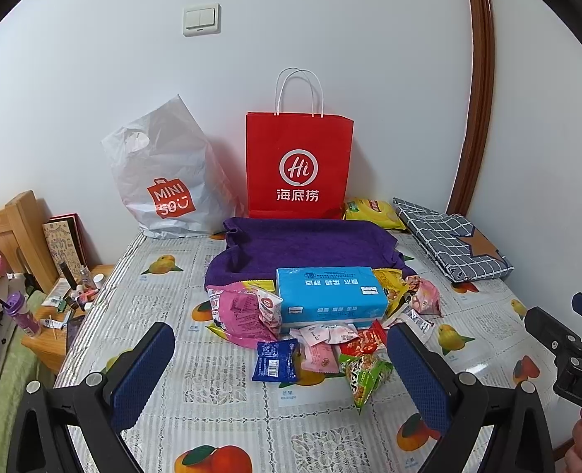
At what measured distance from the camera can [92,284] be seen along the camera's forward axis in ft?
1.94

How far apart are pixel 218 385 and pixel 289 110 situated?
22.93 inches

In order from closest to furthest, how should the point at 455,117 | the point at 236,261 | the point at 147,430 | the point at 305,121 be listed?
1. the point at 147,430
2. the point at 236,261
3. the point at 305,121
4. the point at 455,117

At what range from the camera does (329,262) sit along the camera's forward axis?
49.8cm

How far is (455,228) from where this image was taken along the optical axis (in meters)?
0.64

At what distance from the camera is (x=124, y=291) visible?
38.4cm

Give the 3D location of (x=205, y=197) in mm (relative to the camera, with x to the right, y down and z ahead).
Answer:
(-178, -83, 511)

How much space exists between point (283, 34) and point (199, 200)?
1.443 feet

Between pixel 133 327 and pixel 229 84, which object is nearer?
pixel 133 327

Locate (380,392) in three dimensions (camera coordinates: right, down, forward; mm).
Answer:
(113, 189, 257)

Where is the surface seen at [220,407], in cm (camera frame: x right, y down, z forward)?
(-7.8, 19.2, 23.1)

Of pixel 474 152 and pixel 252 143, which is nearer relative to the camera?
pixel 252 143

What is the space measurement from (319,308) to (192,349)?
0.18 m

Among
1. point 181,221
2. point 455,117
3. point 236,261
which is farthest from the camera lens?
point 455,117

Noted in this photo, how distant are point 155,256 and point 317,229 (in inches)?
14.56

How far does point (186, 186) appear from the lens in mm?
488

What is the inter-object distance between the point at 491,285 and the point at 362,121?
20.41 inches

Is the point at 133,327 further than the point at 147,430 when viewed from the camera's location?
Yes

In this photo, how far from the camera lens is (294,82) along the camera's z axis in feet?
1.74

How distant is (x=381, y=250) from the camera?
516 mm

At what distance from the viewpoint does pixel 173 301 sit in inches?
14.94

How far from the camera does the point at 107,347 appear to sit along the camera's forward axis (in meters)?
0.27

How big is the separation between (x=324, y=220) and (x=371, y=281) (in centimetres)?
25.1
